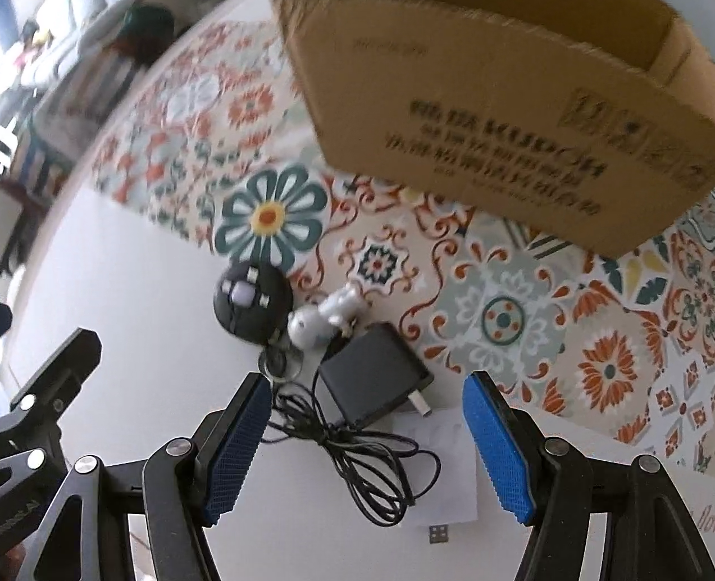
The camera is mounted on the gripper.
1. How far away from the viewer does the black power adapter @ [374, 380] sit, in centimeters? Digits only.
18.3
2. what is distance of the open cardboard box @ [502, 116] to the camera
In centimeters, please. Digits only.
13.6
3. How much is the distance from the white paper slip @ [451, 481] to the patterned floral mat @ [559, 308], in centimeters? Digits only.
13.3
